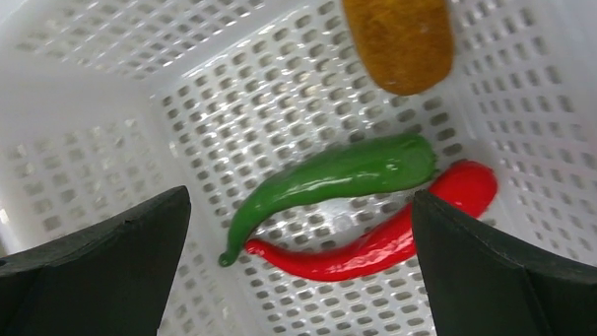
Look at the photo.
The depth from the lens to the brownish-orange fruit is 162 millimeters.
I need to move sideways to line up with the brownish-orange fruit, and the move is 40 millimeters right.
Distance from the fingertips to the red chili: 97 millimeters.
